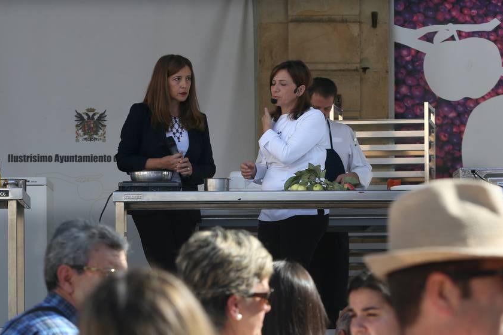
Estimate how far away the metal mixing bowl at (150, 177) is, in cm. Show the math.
Opposite edges: (129, 176), (172, 176)
True span ≈ 23.5 cm
Span in pixels = 172 - 129 = 43 px
Focal length ≈ 2030 px
Depth = focal length * true span / span in pixels = 2030 * 23.5 / 43 = 1109.4 cm
